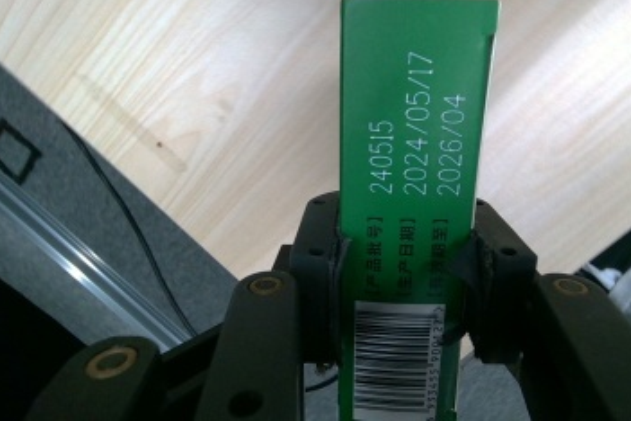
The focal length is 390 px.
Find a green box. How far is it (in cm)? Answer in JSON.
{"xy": [417, 40], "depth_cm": 7.2}
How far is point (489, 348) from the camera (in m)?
0.081
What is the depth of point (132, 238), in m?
0.984
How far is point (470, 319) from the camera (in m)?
0.085
